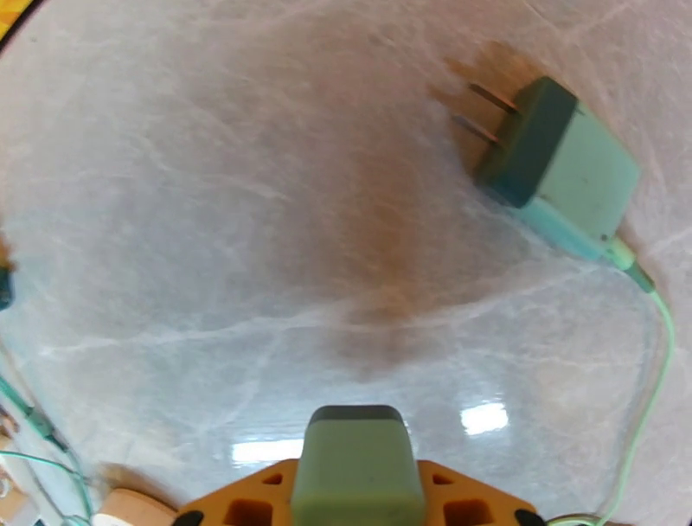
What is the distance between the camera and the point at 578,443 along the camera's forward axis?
13.5 cm

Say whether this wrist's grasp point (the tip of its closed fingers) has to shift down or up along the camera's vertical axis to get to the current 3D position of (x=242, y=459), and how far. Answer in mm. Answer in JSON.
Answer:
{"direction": "down", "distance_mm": 35}

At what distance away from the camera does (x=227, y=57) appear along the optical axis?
107mm

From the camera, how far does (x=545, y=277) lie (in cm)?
11.9

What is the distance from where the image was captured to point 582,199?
0.284 ft

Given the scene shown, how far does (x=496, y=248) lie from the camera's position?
0.386 feet

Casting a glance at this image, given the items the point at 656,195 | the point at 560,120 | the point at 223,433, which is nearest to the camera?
the point at 560,120

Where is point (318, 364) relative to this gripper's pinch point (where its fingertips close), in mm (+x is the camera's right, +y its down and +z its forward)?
(-17, -18, 44)

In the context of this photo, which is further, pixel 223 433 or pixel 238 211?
pixel 223 433

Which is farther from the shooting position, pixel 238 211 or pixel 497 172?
pixel 238 211

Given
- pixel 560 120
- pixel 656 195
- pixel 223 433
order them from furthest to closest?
pixel 223 433, pixel 656 195, pixel 560 120

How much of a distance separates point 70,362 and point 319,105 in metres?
0.19

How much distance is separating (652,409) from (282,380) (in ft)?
0.61

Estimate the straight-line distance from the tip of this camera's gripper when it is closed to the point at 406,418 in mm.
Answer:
50

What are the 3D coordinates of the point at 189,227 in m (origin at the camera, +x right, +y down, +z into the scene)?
(-0.063, -0.020, 0.125)

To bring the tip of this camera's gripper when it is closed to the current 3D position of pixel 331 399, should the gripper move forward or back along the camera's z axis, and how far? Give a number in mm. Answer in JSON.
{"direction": "forward", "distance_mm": 47}

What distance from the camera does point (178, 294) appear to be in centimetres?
13.2

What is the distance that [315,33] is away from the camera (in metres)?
0.10

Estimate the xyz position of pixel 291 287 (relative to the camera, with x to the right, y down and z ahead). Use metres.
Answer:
(-0.023, 0.002, 0.127)

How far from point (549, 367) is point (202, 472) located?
0.567 ft

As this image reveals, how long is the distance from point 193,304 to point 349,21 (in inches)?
4.77

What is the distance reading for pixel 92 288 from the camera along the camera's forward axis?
0.14m

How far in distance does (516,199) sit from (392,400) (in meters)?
0.09

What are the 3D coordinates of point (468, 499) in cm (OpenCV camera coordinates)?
(2.4, 4.7, 6.5)

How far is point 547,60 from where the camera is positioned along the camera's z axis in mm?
98

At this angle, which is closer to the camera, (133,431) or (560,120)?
(560,120)

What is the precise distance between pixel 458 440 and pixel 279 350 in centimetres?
8.2
